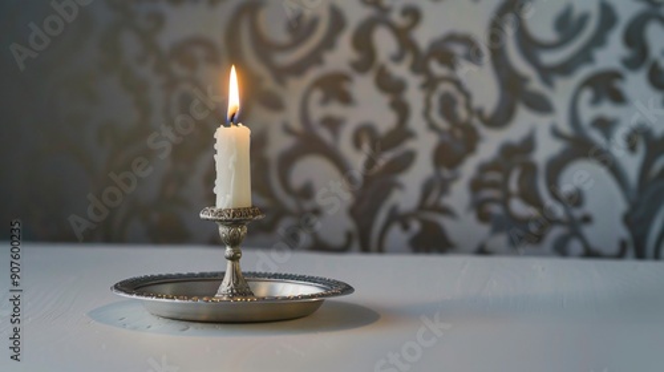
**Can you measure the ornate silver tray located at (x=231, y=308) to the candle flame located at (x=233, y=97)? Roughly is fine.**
158 mm

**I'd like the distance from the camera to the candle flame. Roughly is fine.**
941 mm

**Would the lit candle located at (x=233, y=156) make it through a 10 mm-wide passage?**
no

